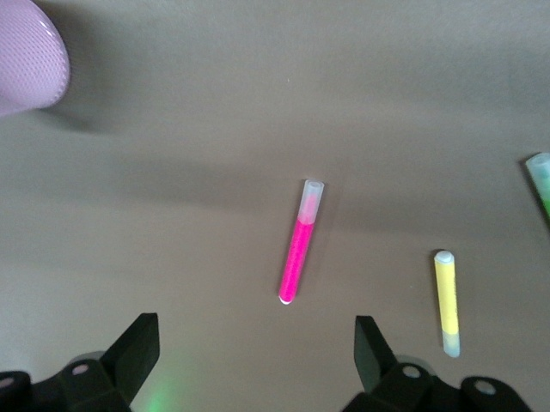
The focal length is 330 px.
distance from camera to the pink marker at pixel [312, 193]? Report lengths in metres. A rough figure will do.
0.27
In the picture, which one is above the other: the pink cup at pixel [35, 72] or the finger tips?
the pink cup at pixel [35, 72]
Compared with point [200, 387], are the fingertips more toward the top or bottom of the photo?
top
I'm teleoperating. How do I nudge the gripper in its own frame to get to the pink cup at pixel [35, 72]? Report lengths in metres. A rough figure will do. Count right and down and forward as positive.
(-0.16, -0.15, 0.08)
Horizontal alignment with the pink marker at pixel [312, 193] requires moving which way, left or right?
right
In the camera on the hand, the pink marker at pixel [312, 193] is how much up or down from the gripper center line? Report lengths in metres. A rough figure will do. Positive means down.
-0.07
